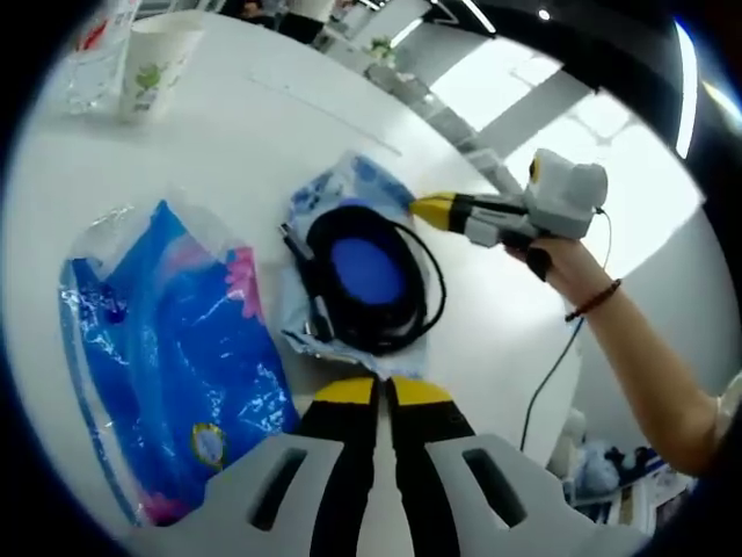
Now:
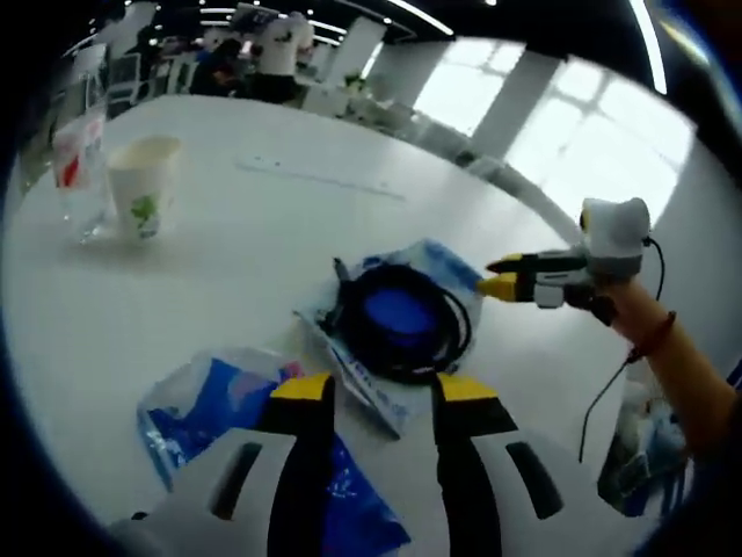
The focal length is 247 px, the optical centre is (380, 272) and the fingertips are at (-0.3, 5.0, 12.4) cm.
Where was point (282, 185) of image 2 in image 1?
[286, 104]
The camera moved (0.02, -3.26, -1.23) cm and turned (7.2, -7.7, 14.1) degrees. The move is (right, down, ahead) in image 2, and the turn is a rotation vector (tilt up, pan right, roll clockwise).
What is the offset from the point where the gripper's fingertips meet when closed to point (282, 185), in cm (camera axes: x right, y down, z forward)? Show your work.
Same point in image 1: (286, 104)
Lens distortion: too large to triangulate
Estimated depth: about 29.1 cm
Right of the camera: about -12.9 cm
Down from the camera: about -11.5 cm
Offset = (right, down, depth) - fingertips = (-12.9, -11.5, 29.1) - (-0.3, 5.0, 12.4) = (-12.6, -16.5, 16.7) cm
Would closing now pinch that exact spot? no
